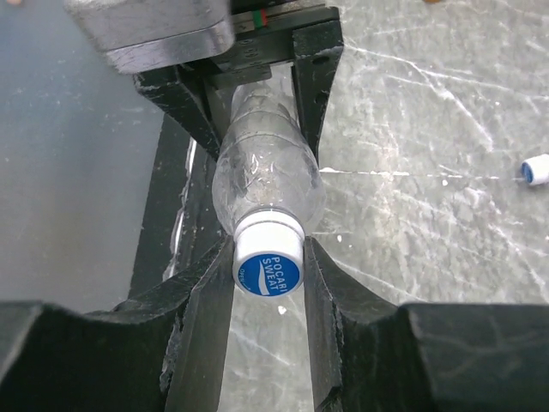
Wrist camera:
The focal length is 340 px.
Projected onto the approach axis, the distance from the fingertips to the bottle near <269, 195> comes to 1.9 cm.
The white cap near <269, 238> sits 13.3 cm from the camera.
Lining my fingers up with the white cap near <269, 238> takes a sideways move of 0.1 cm to the right.
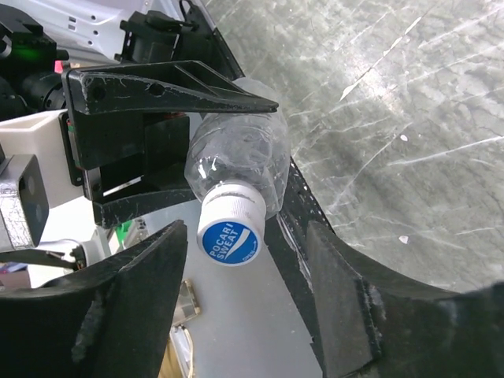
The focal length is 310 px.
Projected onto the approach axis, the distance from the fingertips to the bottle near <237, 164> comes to 3.5 cm.
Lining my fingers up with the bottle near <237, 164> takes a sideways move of 0.6 cm to the left.
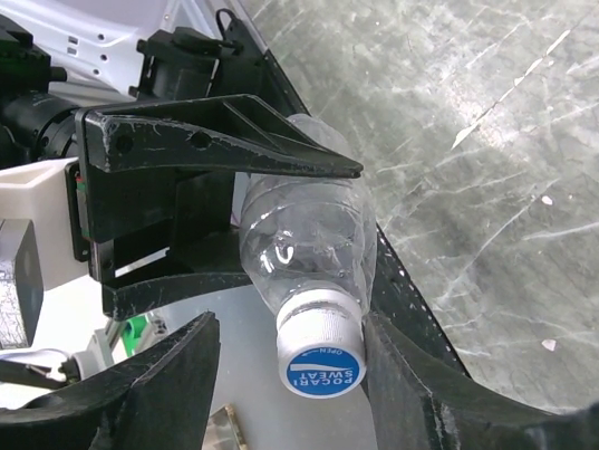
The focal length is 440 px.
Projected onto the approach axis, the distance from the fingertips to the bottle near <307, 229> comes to 4.3 cm.
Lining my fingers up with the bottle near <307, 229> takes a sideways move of 0.5 cm to the right.
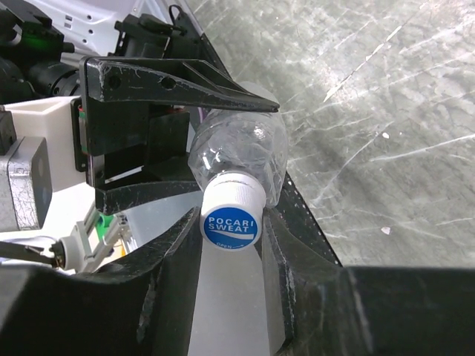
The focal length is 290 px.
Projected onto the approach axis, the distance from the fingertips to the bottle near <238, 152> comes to 4.1 cm.
